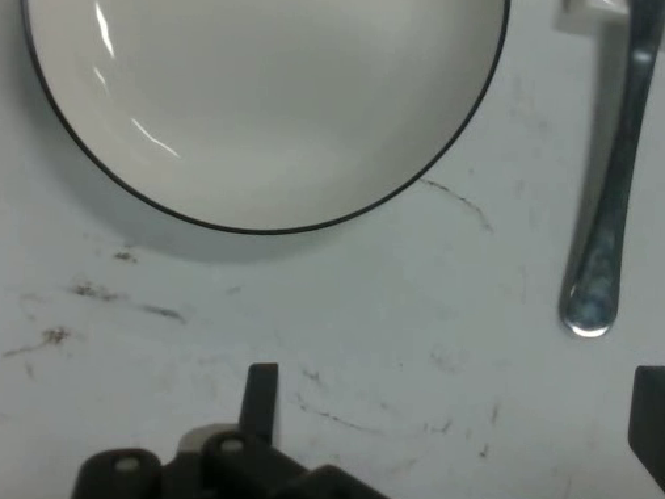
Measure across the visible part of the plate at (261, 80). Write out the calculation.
True size ≈ 16.5 cm
Opposite edges: (42, 82), (488, 82)
Size in pixels = 488 − 42 = 446 px
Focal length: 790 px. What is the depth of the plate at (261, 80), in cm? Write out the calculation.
Distance = focal length × true size ÷ size in pixels = 790 × 16.5 ÷ 446 = 29.2 cm
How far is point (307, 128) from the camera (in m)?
0.320
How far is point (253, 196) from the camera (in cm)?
31.6
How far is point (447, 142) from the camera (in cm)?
29.4
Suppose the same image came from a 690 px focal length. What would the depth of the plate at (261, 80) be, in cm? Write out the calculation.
Distance = focal length × true size ÷ size in pixels = 690 × 16.5 ÷ 446 = 25.5 cm
